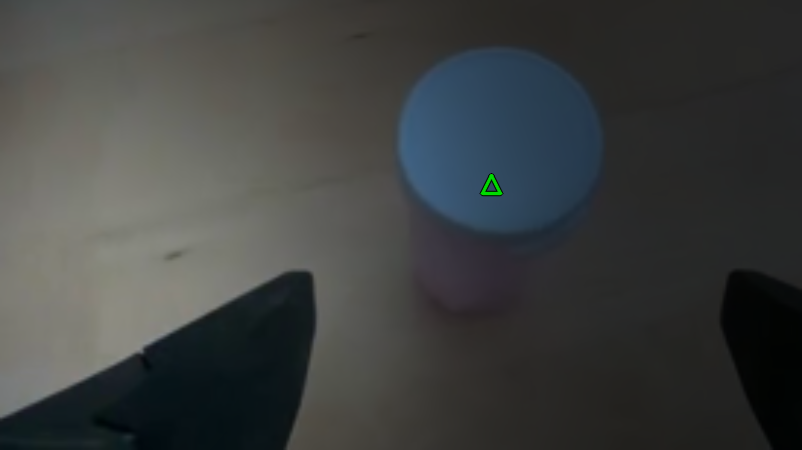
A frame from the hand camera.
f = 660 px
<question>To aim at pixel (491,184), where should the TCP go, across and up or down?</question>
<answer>0 cm left and 3 cm up</answer>
